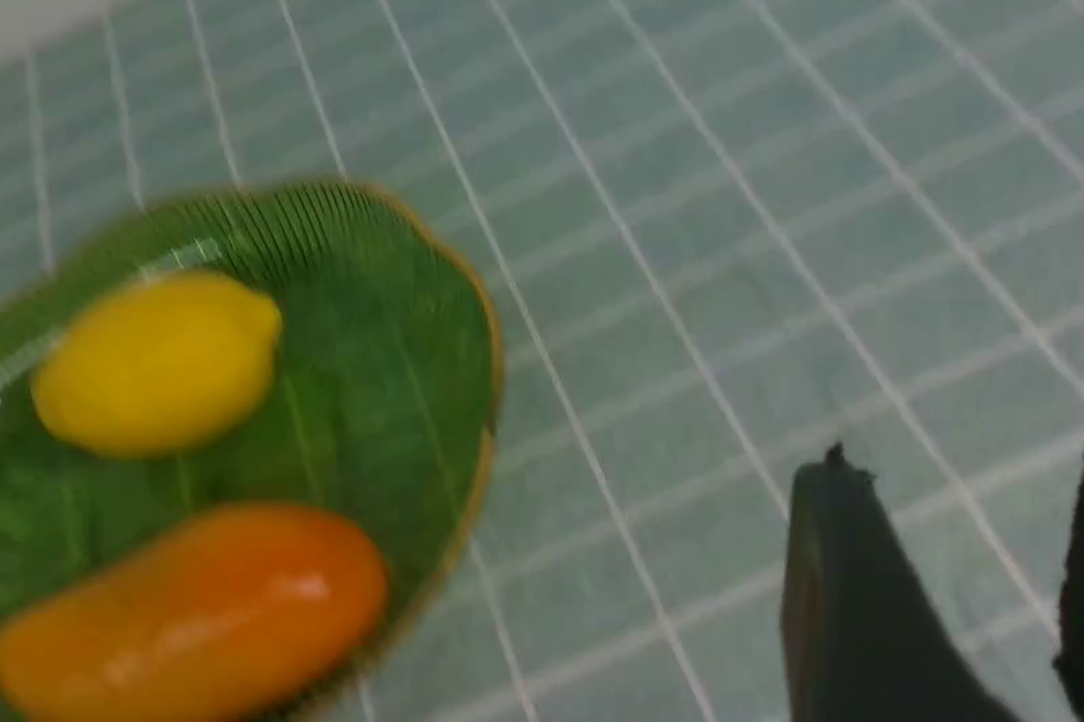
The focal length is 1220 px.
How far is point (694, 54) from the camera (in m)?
0.505
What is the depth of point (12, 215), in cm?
60.7
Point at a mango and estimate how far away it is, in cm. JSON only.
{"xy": [216, 622], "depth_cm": 36.4}
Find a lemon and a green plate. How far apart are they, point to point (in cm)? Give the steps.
Lemon: pixel (157, 373), depth ≈ 43.8 cm
Green plate: pixel (7, 514), depth ≈ 48.1 cm
Gap across the image ≈ 9.2 cm
Depth gap = 48.1 − 43.8 = 4.3 cm
Total distance = √(gap across the image² + depth gap²) = √(9.2² + 4.3²) = 10.2 cm
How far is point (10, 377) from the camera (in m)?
0.503
